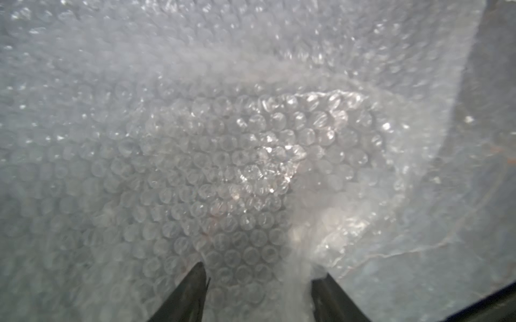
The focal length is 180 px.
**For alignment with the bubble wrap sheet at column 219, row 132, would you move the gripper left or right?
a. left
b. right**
a

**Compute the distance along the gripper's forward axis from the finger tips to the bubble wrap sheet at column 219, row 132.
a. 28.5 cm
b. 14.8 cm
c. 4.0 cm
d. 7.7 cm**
c

